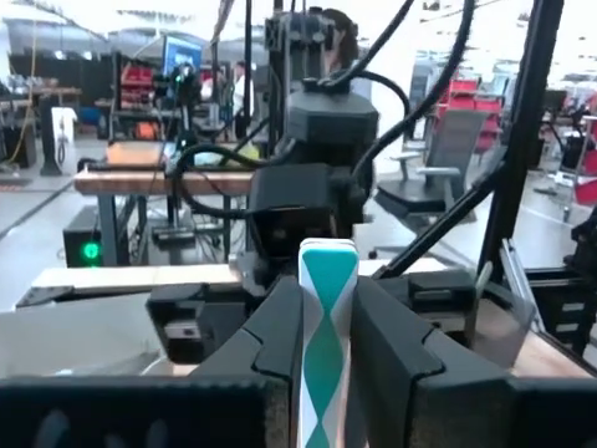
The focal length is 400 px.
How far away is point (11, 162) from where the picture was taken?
4.60 metres

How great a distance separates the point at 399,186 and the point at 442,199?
438 mm

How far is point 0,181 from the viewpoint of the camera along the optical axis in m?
4.39

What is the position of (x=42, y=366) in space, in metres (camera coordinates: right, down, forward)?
(-0.290, 0.162, 0.448)

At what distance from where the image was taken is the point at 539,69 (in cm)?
59.3

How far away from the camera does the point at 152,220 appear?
2.74 m

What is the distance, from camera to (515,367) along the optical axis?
1.719 feet

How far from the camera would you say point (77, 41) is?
468.0 cm

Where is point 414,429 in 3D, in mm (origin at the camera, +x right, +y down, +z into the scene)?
(18, 32, 62)

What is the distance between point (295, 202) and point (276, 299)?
0.404 feet

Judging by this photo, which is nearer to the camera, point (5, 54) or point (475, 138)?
point (475, 138)

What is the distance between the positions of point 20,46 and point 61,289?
17.966ft

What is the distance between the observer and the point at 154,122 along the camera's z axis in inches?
102.37

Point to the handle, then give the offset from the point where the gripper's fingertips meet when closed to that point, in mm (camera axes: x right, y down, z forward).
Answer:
(328, 325), offset (-1, 5, -11)

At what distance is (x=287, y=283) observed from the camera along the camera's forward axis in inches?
3.91

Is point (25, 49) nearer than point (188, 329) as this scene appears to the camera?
No

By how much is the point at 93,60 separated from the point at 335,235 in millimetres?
5513

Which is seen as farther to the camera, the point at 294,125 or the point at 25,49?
the point at 25,49
